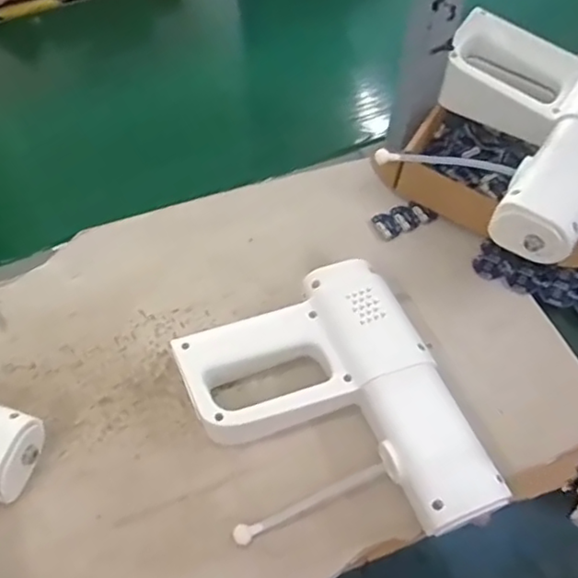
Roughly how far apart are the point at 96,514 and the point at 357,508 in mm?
195

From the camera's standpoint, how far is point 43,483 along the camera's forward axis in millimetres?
472

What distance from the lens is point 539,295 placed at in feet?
1.854

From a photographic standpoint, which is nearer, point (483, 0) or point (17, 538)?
point (17, 538)

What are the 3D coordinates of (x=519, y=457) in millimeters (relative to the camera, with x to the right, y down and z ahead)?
(175, 129, 490)

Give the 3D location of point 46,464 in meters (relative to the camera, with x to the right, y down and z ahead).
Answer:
(-0.194, 0.140, 0.481)

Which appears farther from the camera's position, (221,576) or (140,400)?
(140,400)

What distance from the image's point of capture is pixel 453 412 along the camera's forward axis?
1.515ft

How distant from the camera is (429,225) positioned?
597mm

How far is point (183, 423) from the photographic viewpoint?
0.499 meters

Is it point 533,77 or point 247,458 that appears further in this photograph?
point 533,77

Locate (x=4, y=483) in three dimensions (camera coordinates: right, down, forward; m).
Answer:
(-0.206, 0.140, 0.432)

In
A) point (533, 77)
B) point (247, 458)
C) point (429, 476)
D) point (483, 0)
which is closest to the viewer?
point (429, 476)

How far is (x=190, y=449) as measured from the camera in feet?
1.599

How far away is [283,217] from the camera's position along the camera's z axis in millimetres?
591

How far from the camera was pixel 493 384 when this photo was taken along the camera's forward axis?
20.26 inches

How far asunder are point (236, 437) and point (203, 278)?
0.501 ft

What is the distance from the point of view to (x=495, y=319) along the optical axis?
1.781 feet

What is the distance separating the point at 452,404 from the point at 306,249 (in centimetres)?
19.9

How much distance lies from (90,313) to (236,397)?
15.1 centimetres

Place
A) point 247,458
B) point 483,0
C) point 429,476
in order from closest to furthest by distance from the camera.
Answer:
point 429,476 → point 247,458 → point 483,0

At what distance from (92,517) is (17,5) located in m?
0.681

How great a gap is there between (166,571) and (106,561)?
4.5cm
